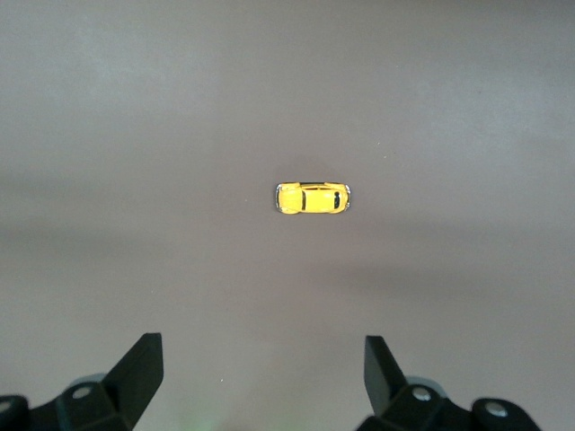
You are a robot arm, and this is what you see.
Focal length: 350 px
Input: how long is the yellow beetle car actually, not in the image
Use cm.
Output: It measures roughly 11.2 cm.
